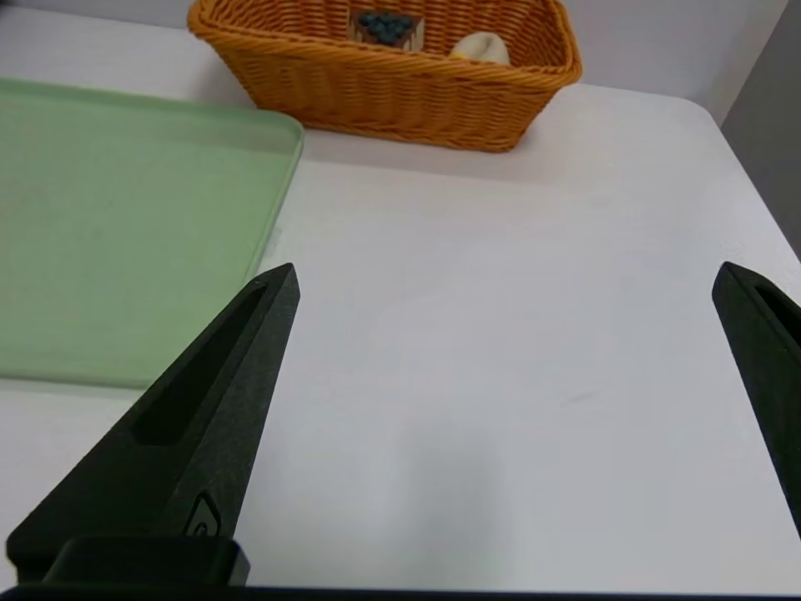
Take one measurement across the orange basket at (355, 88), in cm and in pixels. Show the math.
Actual size ≈ 25.6 cm
Edge pixels: (235, 75), (580, 75)
Size in pixels = 580 - 235 = 345 px
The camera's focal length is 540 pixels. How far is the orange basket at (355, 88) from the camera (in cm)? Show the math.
Distance from the camera = focal length · actual size / size in pixels = 540 · 25.6 / 345 = 40.1 cm
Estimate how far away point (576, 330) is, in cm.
34.4
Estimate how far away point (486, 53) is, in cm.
48.0
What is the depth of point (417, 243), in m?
0.378
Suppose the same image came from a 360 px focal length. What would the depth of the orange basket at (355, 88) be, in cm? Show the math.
Distance from the camera = focal length · actual size / size in pixels = 360 · 25.6 / 345 = 26.7 cm
